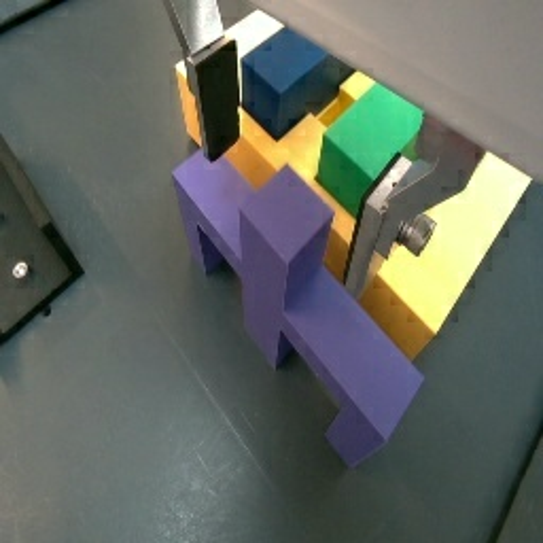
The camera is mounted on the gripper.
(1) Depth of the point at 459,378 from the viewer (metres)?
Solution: approximately 0.219 m
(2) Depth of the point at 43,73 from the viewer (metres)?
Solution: approximately 0.333 m
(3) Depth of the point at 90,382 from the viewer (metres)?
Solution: approximately 0.215 m
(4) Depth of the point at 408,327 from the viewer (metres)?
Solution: approximately 0.186 m
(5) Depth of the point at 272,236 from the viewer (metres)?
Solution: approximately 0.139 m
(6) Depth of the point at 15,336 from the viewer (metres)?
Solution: approximately 0.226 m
